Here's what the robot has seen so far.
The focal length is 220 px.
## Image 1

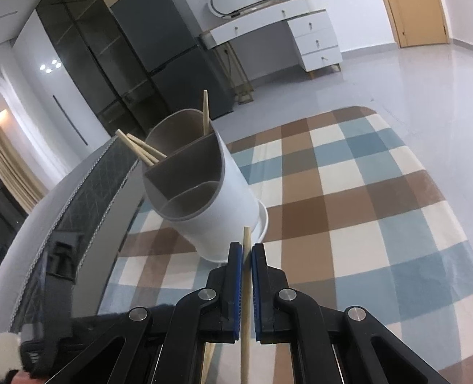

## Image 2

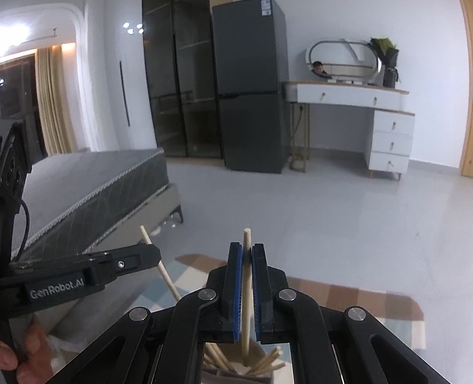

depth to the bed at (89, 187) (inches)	30.8
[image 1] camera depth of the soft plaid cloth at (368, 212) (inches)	9.7
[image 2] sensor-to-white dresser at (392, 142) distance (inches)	52.6
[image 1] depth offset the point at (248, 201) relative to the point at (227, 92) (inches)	-59.4
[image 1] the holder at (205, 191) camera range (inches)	9.4
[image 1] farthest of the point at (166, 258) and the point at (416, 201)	point at (166, 258)
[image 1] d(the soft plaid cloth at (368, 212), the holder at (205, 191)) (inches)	7.9
